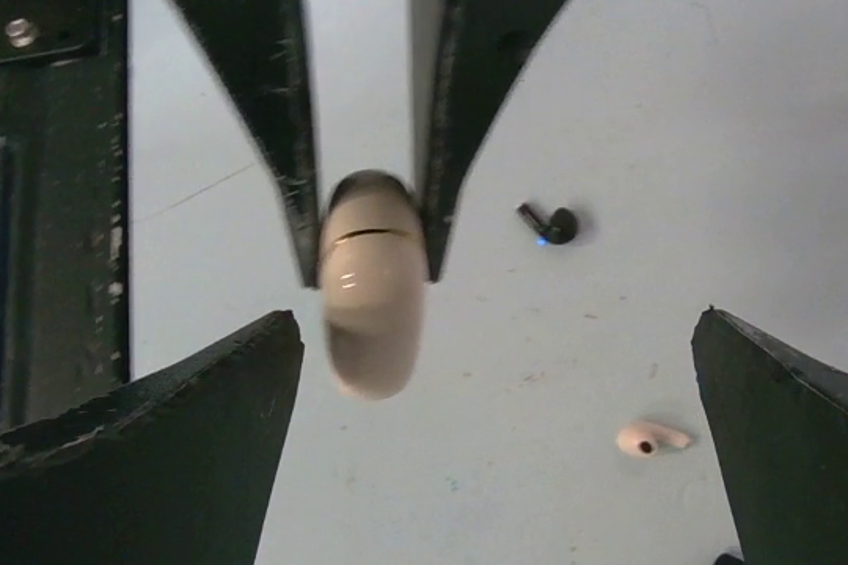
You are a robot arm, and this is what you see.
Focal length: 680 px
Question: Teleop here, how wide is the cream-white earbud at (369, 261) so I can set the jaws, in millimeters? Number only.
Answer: 22

